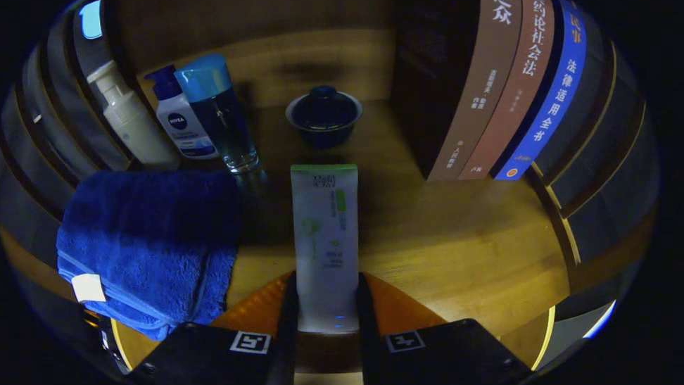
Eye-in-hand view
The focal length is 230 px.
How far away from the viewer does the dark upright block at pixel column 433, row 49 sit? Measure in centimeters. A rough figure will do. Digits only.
14
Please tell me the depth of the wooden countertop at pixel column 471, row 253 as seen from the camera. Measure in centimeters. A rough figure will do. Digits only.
17
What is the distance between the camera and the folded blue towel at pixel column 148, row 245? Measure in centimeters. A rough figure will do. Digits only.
11
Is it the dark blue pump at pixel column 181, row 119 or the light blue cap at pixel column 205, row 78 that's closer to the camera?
light blue cap
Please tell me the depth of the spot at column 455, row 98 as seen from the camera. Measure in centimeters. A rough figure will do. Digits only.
14
